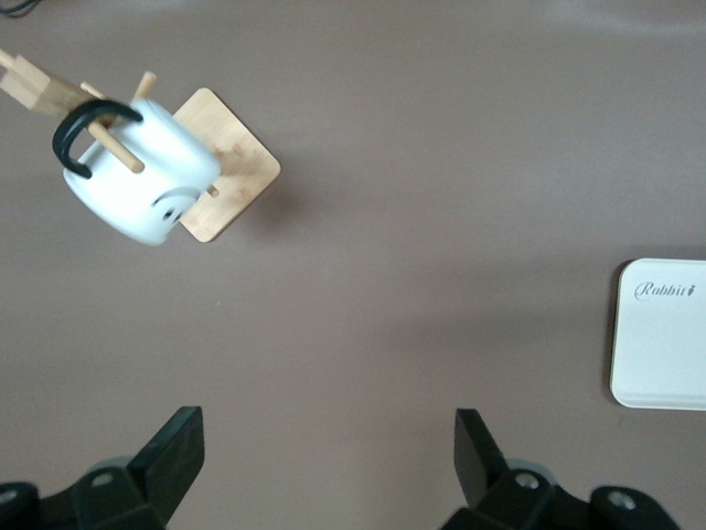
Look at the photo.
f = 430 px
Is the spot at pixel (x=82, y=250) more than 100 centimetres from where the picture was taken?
No
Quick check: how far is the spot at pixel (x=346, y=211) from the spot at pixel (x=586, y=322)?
They're about 38.9 centimetres apart.
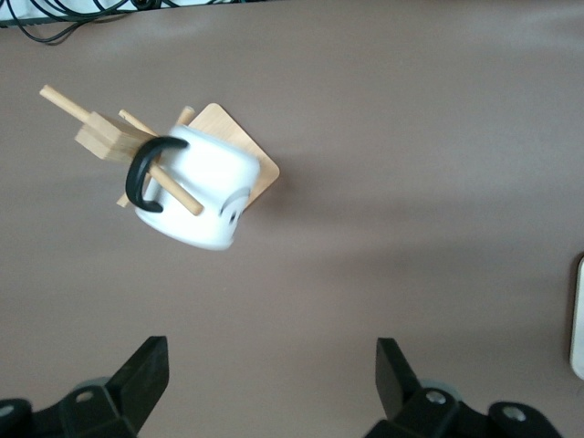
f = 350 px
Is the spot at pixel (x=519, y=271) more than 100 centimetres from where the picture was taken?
No
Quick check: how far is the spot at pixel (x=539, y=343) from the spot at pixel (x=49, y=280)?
They're about 84.4 centimetres apart.
